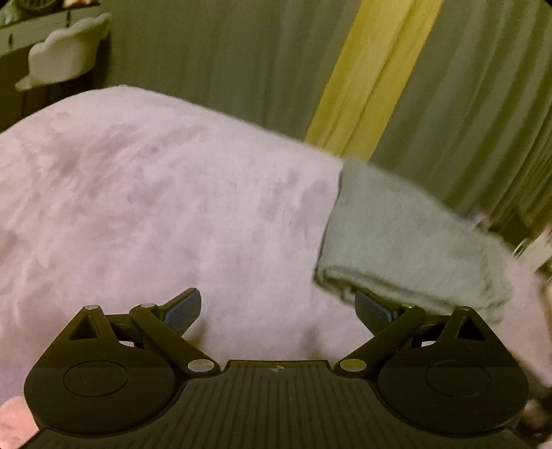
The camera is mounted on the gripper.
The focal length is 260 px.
<question>I'm wondering how far point column 340, row 42 is from point column 141, row 265. In millimeters, please. Format: JSON</question>
<answer>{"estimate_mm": 1056}</answer>
<question>Measure the straight-line distance from point column 255, row 240 to point column 413, row 277. In millimeters, please. Format: JSON</question>
<answer>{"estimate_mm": 184}</answer>
<question>How far into the scene is point column 255, row 240, counting from the camera? In millimeters, please. Format: JSON</question>
<answer>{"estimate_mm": 283}</answer>
<question>Depth reading at point column 141, row 265? In millimeters, please. Format: JSON</question>
<answer>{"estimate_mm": 220}</answer>
<question>Has point column 357, row 221 got more than 100 millimeters of space between it and the camera? Format: JSON</question>
<answer>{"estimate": true}</answer>
<question>What is the distance between the camera and point column 94, row 269? In millimeters, please. Format: JSON</question>
<answer>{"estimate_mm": 198}</answer>
<question>what depth is point column 81, row 158 at
In millimeters, please. Format: JSON</question>
<answer>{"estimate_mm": 279}</answer>
<question>Point column 340, row 42 is how far from the camera? In millimeters, please. Format: JSON</question>
<answer>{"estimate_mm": 806}</answer>
